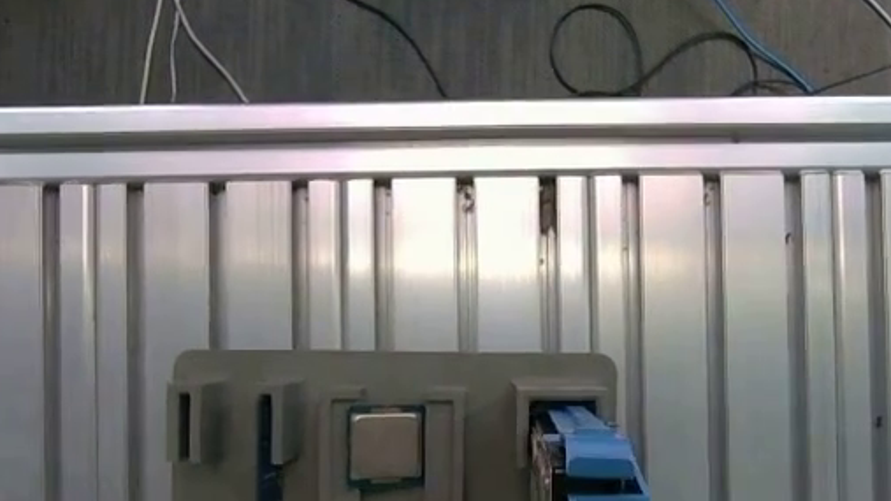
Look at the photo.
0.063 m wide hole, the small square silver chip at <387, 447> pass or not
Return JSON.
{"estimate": true}
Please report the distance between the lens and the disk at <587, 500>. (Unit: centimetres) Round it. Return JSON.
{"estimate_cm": 18}
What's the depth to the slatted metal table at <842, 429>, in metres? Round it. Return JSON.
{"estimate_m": 0.34}
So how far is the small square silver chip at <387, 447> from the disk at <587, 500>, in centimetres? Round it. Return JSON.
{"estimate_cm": 16}
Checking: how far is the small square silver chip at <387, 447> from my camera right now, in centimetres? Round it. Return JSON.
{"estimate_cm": 32}
